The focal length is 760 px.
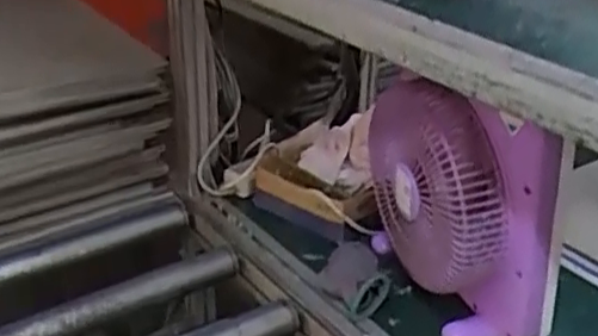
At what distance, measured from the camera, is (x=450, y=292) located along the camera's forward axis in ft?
3.065

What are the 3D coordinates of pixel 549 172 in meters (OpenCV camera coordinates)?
(0.260, 0.004, 0.789)

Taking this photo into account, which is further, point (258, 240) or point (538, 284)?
point (258, 240)

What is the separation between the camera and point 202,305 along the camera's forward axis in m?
1.316

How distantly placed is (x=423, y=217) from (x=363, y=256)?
93mm

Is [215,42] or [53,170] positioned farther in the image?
[215,42]

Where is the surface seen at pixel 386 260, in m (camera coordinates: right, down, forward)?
(0.123, 0.131, 1.076)

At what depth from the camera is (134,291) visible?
1015 millimetres

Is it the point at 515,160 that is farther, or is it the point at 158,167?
the point at 158,167

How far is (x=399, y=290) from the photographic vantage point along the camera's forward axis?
1018 millimetres

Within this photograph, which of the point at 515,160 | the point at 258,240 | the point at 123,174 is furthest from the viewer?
the point at 123,174

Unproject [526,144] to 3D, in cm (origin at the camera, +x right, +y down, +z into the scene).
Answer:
(23.8, -2.4, 79.4)

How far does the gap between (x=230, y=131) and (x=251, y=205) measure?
0.144 m

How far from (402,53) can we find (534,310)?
0.337 meters

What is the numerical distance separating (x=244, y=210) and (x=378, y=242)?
22.7 cm

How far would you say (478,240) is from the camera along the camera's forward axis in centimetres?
84.0

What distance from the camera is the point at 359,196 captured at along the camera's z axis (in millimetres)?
1116

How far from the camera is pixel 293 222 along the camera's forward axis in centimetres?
113.9

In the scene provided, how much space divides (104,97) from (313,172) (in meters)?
0.350

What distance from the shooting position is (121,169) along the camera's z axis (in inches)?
48.17

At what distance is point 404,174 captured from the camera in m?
0.925

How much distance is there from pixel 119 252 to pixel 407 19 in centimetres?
64.3

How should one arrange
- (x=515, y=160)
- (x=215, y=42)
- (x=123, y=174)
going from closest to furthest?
(x=515, y=160) → (x=123, y=174) → (x=215, y=42)
